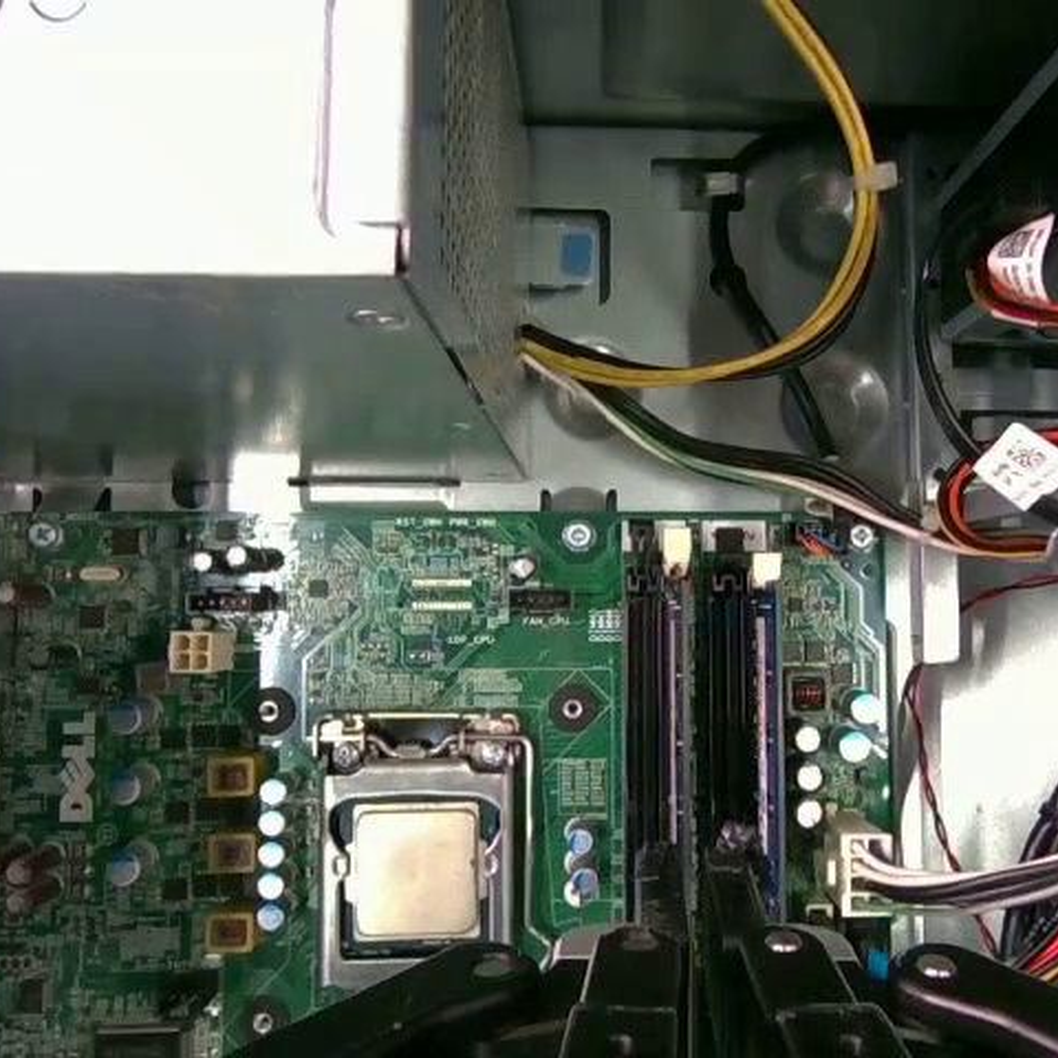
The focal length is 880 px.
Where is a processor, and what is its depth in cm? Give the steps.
Position in the image: (415, 869)
Opposite edges: (412, 803), (412, 940)
Apparent size = 940 − 803 = 137 px
True size ≈ 3.3 cm
Depth = focal length × true size ÷ apparent size = 880 × 3.3 ÷ 137 = 21.2 cm
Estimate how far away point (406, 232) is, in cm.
8.2
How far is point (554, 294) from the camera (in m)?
0.238
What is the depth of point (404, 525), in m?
0.220
